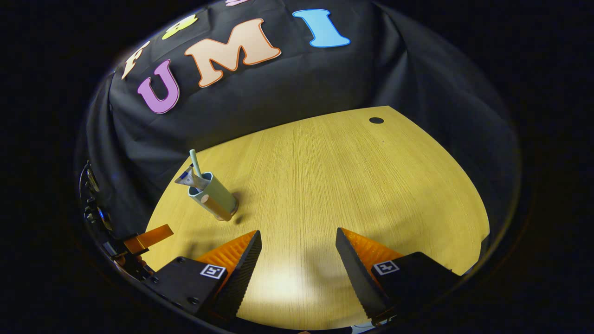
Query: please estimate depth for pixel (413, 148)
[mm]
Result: about 320 millimeters
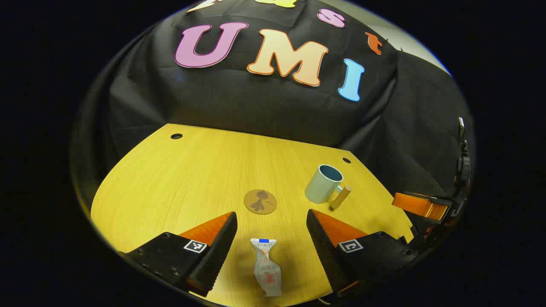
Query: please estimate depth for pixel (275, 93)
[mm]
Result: about 546 millimeters
